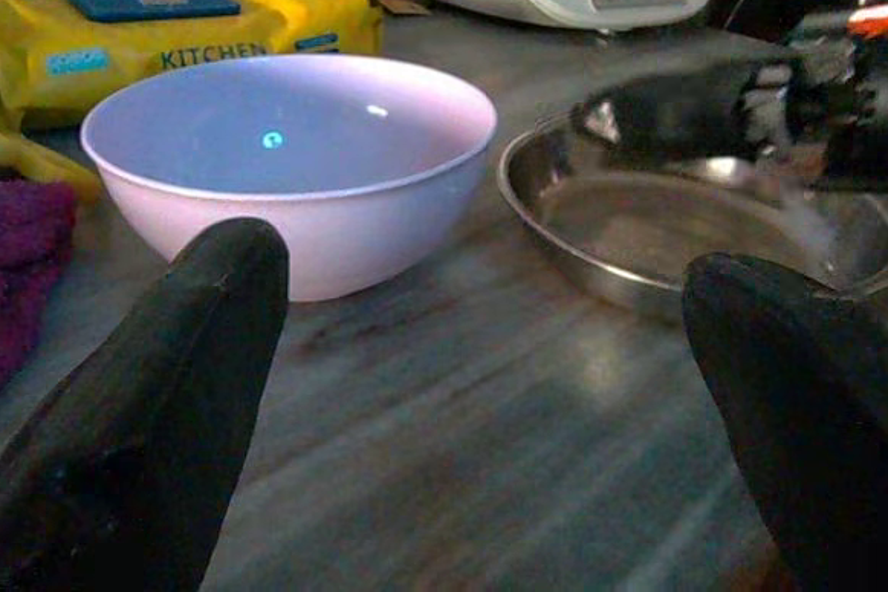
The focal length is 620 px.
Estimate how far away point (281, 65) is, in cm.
27.4
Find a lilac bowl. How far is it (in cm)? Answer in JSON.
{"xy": [289, 156], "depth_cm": 26.3}
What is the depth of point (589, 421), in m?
0.18
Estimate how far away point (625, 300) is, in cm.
22.1
